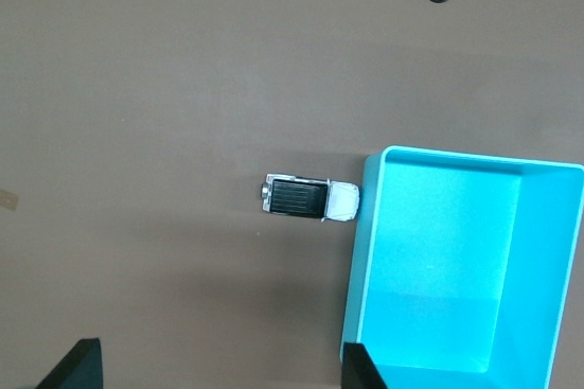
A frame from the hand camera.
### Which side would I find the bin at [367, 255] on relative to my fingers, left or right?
right

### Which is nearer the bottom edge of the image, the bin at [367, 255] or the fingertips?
the fingertips

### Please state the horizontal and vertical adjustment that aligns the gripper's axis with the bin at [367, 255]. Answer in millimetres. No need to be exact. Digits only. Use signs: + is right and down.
(147, 38)

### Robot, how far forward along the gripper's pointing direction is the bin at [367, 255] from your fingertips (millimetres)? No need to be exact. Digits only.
310

